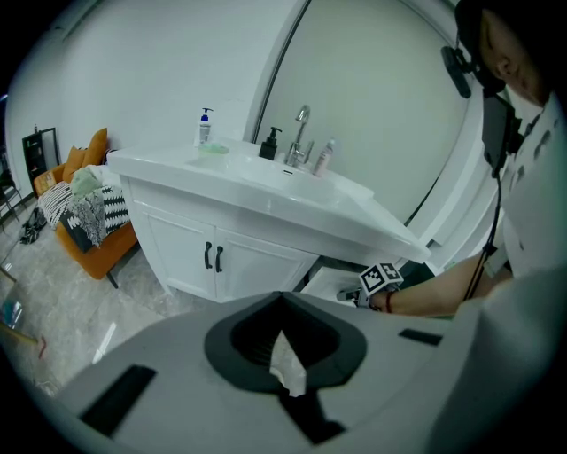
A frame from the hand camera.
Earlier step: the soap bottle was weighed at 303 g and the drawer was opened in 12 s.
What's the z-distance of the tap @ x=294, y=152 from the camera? approximately 55.5cm
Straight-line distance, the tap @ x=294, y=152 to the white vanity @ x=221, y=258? approximately 52.2cm
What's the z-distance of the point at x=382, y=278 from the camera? approximately 26.1cm
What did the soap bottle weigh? The soap bottle weighed 303 g.
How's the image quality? Brightly lit, slightly soft, with fisheye distortion and dark corners.
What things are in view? A white vanity with a sink, a tap, several bottles, a mirror, an orange sofa with cloths on it, and a person's arm are in view.
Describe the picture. A fisheye view shows a white bathroom-style vanity in front of a mirror, with an orange sofa to the left and a person reaching in from the right.
